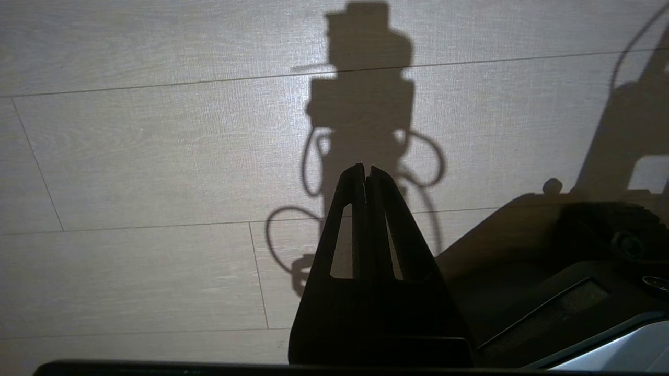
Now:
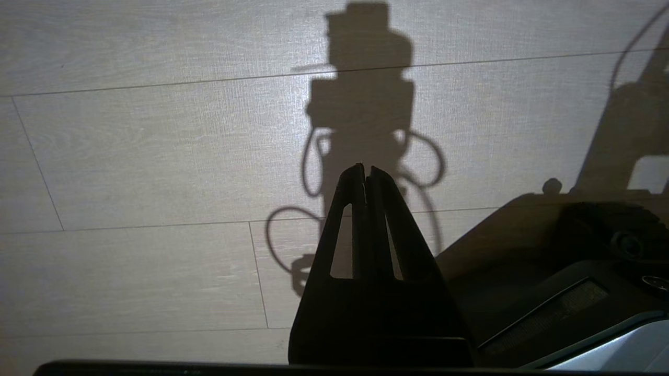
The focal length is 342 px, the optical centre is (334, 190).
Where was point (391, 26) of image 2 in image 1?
[391, 26]
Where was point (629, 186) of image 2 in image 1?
[629, 186]
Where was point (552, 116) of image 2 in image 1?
[552, 116]
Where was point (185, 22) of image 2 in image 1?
[184, 23]
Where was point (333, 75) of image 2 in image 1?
[333, 75]
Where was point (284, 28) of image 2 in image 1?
[284, 28]
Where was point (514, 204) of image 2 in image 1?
[514, 204]
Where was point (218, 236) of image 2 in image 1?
[218, 237]
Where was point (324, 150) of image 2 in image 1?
[324, 150]
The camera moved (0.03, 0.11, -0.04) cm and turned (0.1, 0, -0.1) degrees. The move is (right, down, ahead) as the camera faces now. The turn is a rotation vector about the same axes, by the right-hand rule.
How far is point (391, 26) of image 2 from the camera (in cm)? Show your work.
Match in image 1: (391, 26)
Lens distortion: small
Without the rotation = (391, 26) rotated by (-0.1, 0, 0.1) degrees = (391, 27)
Shift in y = 27 − 26 = 1 px, too small to triangulate
Estimated depth ≈ 40.2 cm
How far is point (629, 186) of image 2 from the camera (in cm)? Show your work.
Match in image 1: (629, 186)
Lens distortion: small
Without the rotation = (629, 186) rotated by (-0.1, 0, 0.1) degrees = (629, 187)
Shift in y = 187 − 186 = 1 px, too small to triangulate
Estimated depth ≈ 46.3 cm
